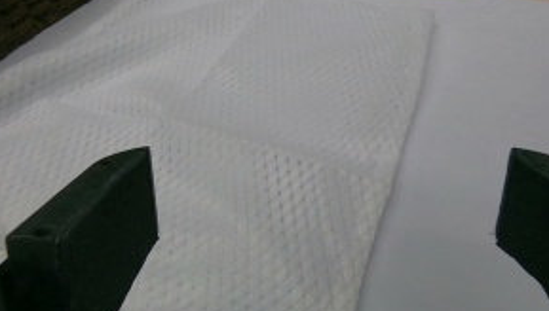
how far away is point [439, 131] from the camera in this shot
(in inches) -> 9.6 in
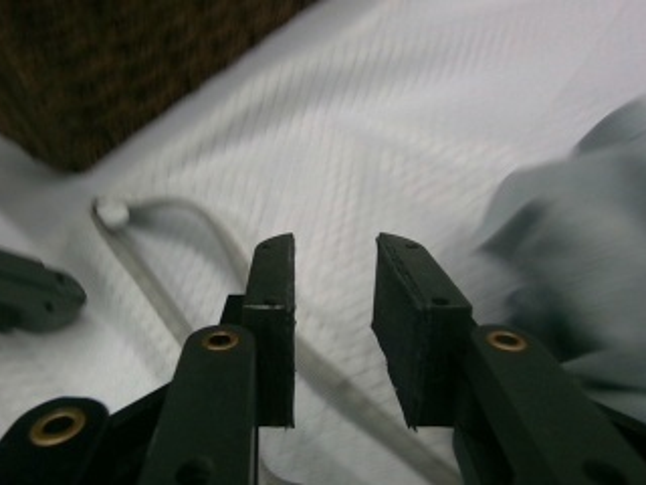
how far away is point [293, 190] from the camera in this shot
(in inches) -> 8.2 in
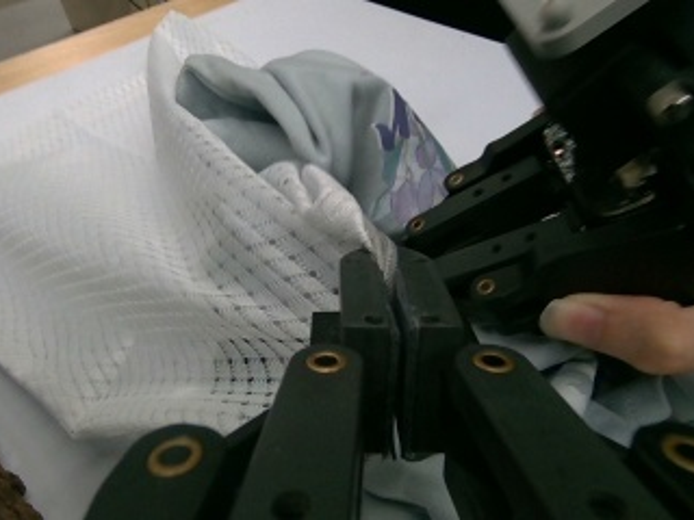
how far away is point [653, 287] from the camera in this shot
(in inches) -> 3.8 in
